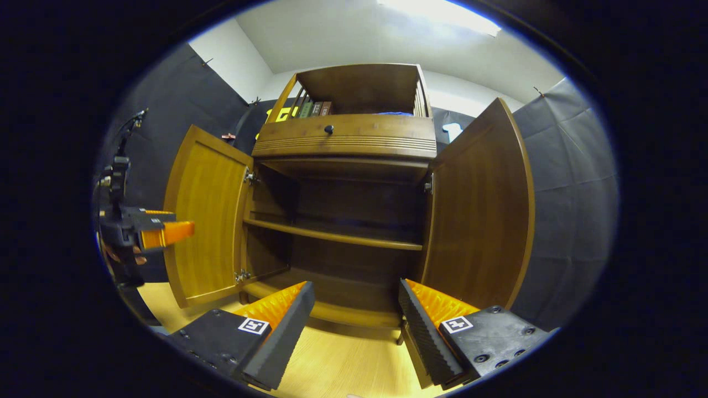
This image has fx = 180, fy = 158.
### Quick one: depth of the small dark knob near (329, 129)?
45.3 cm.

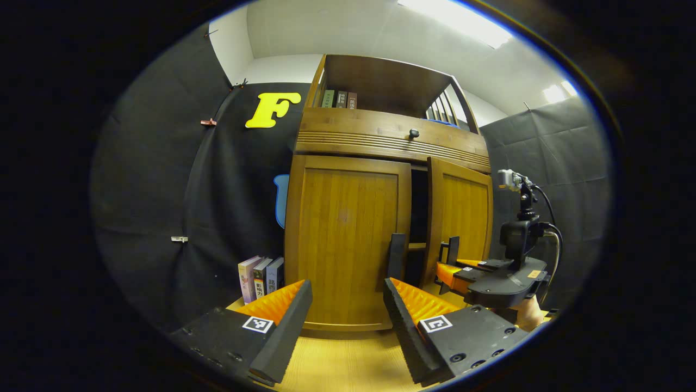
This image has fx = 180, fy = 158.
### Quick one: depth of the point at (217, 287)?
62.7 cm.

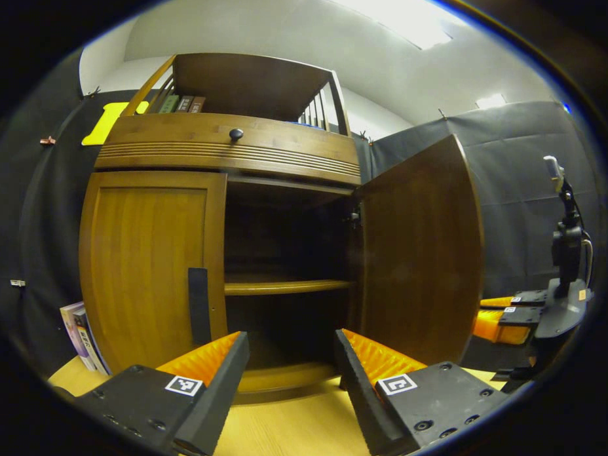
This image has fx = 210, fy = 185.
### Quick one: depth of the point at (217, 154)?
34.1 cm.

